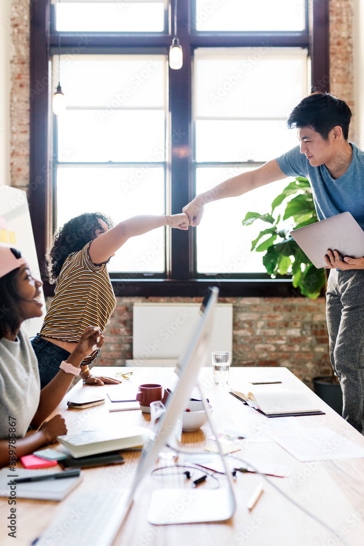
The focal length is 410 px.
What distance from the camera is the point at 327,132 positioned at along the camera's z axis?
1.63m

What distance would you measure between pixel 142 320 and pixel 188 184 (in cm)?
114

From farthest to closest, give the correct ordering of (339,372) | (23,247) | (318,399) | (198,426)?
(23,247), (339,372), (318,399), (198,426)

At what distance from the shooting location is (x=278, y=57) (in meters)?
3.39

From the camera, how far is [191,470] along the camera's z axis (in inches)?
32.2

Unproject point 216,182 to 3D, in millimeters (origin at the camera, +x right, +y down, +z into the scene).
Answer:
(287, -747, 3396)

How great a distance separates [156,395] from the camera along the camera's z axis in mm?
1171

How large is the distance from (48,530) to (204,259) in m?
2.87

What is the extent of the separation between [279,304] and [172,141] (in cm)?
155

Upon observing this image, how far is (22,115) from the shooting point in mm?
3352

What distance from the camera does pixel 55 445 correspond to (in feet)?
3.08

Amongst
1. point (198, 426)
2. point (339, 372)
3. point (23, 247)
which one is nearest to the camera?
point (198, 426)

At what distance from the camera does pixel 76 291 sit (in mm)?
1667

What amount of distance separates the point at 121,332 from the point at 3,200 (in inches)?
51.6

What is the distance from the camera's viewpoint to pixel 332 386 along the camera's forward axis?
285cm

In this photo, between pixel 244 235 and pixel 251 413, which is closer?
pixel 251 413

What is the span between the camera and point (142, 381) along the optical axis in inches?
59.8

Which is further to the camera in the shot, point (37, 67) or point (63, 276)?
point (37, 67)

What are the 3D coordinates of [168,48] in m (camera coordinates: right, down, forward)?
(-0.11, -1.82, 3.35)

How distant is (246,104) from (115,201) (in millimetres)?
1333

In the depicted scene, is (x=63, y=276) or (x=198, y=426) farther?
(x=63, y=276)

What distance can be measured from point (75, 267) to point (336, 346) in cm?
113

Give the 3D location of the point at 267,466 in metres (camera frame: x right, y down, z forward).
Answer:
(0.17, 0.39, 0.83)
